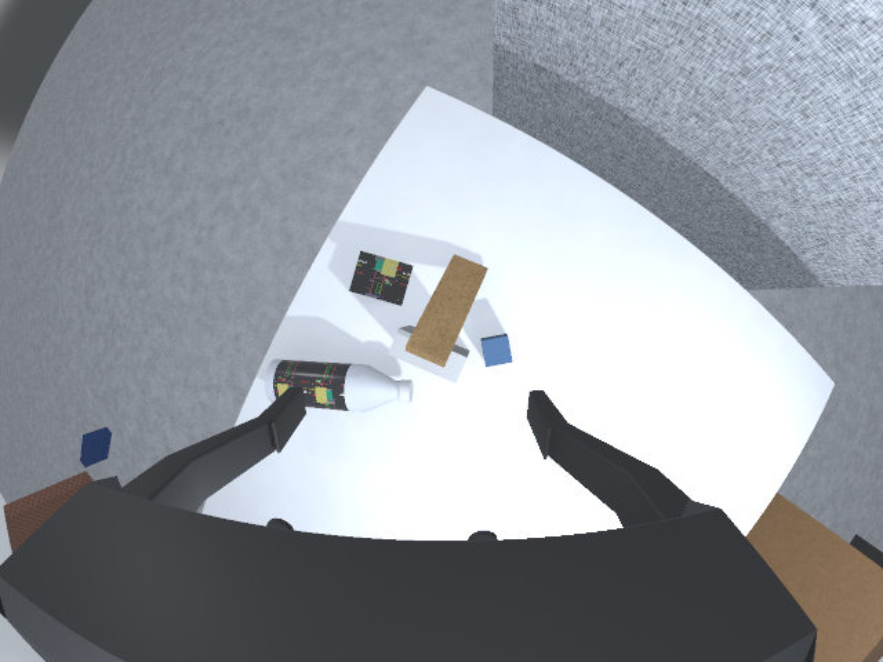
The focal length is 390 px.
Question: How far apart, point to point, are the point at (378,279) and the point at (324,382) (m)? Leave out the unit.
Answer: 0.159

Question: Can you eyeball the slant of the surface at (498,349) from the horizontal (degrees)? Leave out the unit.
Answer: 0

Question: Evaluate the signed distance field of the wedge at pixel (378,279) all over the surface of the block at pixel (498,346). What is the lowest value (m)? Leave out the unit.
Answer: 0.118

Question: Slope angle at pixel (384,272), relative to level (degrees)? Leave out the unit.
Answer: 11

